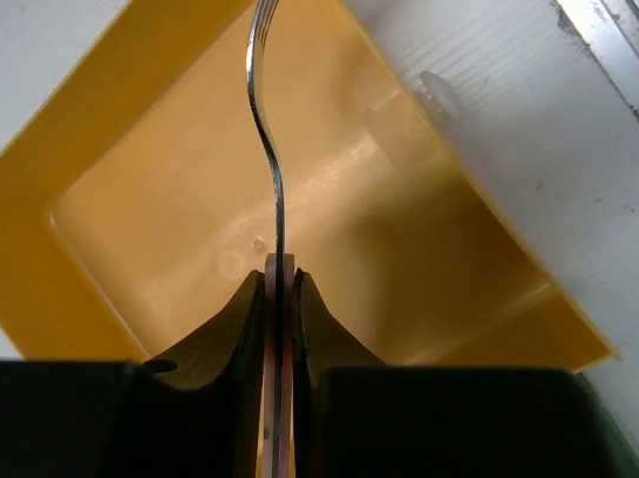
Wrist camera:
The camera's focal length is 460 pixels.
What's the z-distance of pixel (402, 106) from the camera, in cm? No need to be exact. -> About 19 centimetres
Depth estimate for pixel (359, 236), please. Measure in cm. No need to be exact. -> About 21 centimetres
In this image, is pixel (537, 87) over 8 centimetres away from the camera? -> Yes
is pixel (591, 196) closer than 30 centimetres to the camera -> Yes
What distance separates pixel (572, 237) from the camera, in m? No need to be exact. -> About 0.19 metres
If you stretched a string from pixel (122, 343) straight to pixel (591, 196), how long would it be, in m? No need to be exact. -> About 0.23 metres
